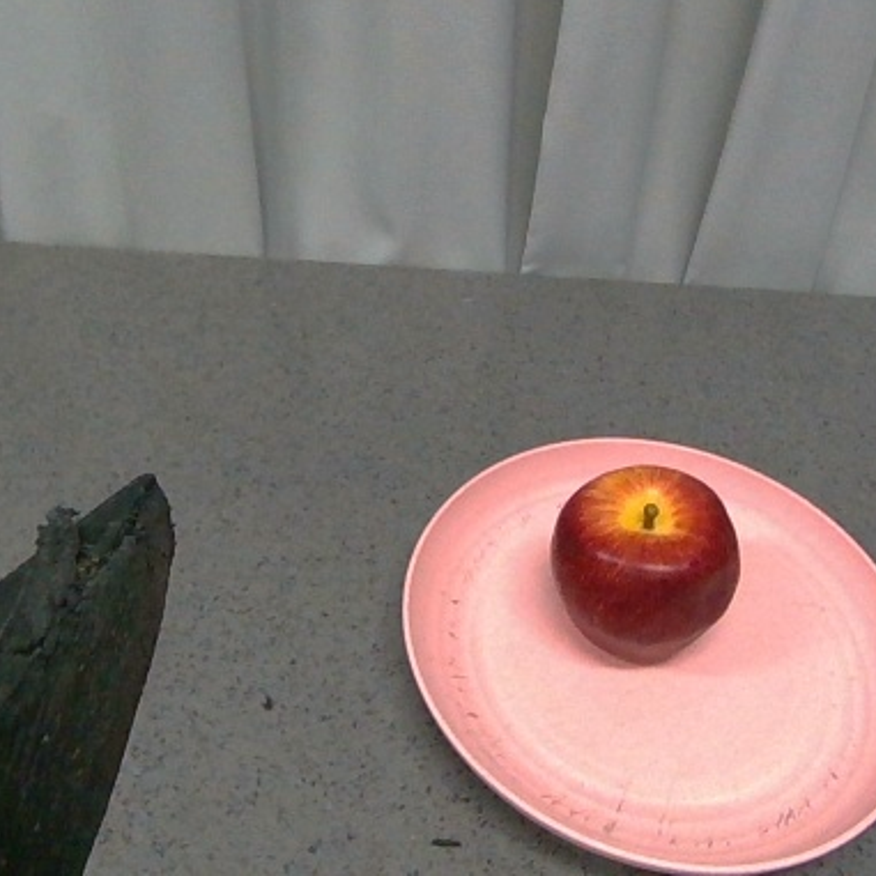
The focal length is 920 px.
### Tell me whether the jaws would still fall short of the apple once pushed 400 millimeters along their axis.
No

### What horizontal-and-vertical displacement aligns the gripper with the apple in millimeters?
Right by 65 millimeters; down by 197 millimeters

